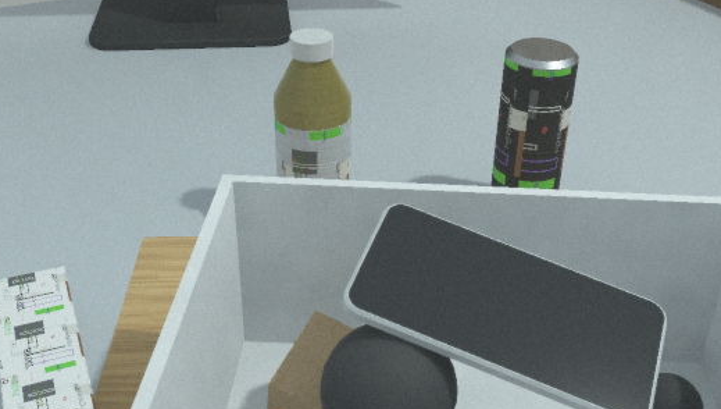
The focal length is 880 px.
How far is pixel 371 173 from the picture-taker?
746 mm

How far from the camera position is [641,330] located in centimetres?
42.4

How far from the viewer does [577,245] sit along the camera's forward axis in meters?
0.506

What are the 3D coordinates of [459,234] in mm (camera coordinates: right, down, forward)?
(50, 15, 446)

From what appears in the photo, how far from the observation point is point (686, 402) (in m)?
0.468

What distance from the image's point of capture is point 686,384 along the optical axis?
476mm

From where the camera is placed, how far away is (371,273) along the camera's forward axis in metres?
0.423

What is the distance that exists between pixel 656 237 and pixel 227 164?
384 millimetres

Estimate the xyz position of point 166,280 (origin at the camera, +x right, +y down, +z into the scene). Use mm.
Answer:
(-135, 52, 617)

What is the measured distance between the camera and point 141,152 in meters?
0.771

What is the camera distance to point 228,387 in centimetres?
51.4
